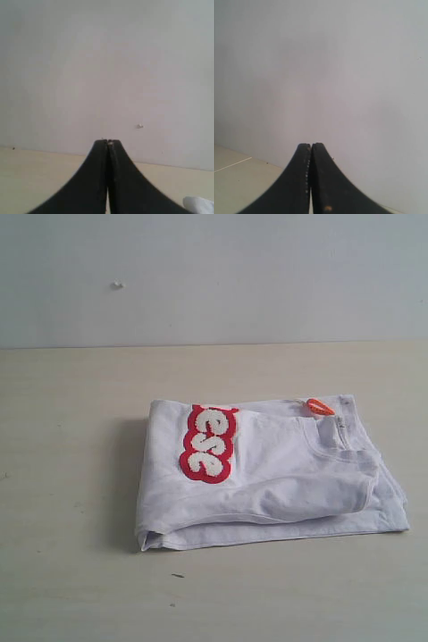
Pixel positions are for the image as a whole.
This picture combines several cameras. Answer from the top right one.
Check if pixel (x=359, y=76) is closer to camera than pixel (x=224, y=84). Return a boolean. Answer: true
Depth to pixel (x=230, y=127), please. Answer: about 1.195 metres
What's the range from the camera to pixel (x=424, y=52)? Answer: about 0.663 metres
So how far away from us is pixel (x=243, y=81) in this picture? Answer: about 1.079 metres
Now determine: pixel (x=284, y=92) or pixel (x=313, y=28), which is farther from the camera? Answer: pixel (x=284, y=92)
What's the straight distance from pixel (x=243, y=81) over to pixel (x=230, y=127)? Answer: about 0.286 metres
